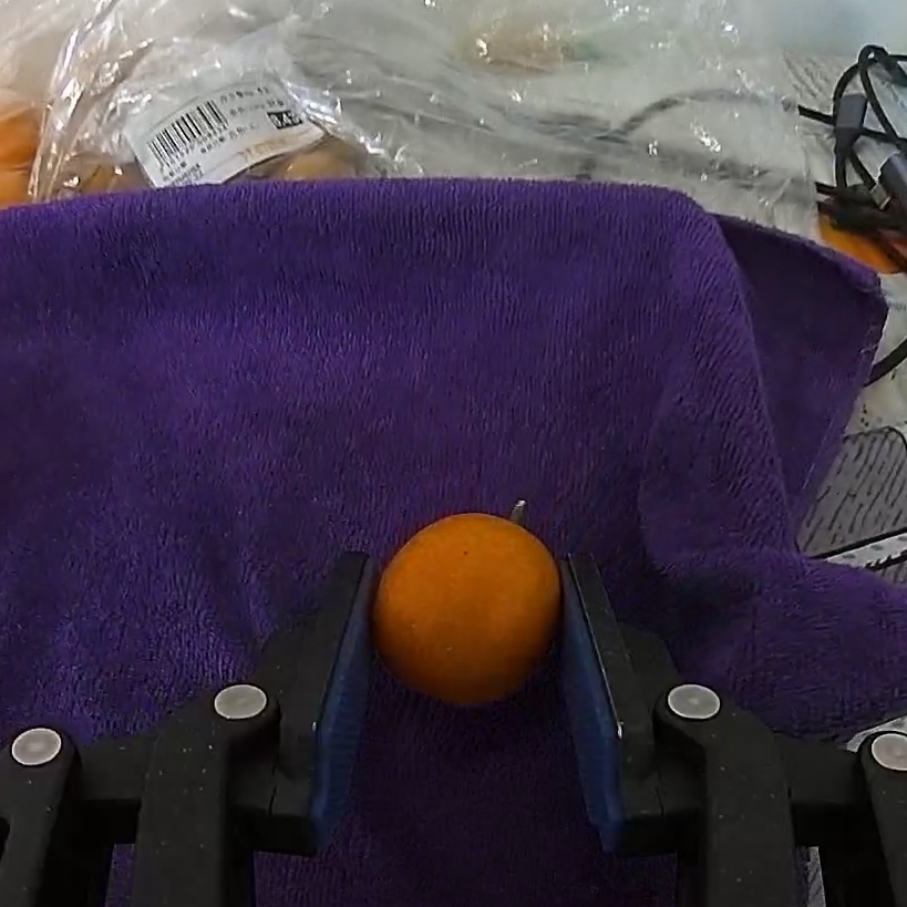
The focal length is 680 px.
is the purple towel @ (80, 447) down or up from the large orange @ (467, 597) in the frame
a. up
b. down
a
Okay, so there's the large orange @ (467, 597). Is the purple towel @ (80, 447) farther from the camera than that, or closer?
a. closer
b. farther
b
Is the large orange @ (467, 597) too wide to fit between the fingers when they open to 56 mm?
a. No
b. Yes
a
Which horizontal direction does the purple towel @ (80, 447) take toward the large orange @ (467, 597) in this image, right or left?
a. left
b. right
b
